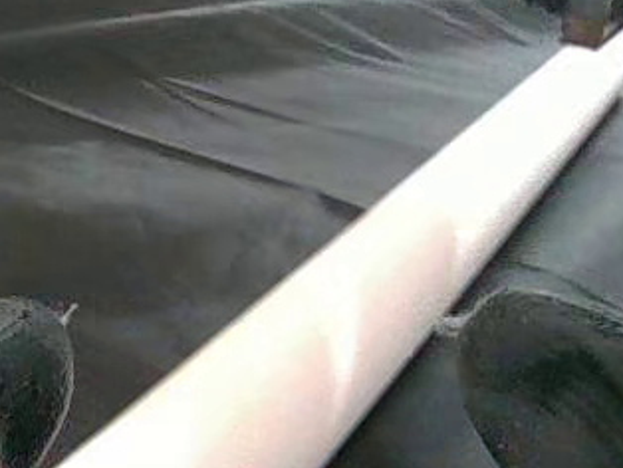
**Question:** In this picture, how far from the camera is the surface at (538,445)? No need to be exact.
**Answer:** approximately 3 inches

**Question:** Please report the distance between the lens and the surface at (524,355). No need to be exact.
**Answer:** approximately 4 inches

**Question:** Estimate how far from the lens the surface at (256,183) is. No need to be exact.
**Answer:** approximately 13 inches

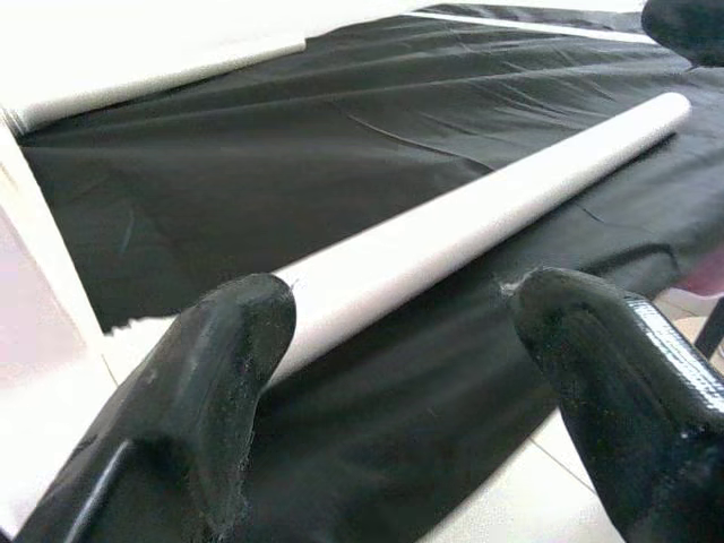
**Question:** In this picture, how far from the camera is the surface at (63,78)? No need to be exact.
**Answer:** approximately 21 inches

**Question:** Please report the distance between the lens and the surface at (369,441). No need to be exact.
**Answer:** approximately 7 inches

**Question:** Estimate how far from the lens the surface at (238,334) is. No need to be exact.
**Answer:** approximately 3 inches

